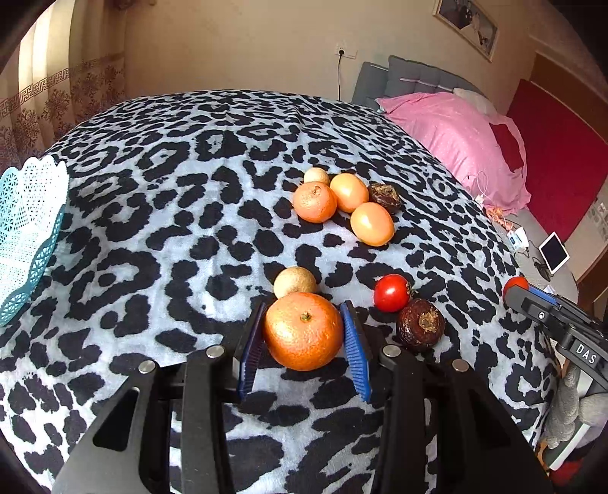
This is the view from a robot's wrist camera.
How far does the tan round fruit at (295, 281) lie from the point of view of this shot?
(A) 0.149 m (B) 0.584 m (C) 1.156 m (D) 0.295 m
A
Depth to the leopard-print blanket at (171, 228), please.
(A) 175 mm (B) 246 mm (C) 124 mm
A
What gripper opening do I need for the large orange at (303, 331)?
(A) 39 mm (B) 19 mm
A
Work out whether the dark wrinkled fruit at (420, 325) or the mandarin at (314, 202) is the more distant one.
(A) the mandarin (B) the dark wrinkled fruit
A
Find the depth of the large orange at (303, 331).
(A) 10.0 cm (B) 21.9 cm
A
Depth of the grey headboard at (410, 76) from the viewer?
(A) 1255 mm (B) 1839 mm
A
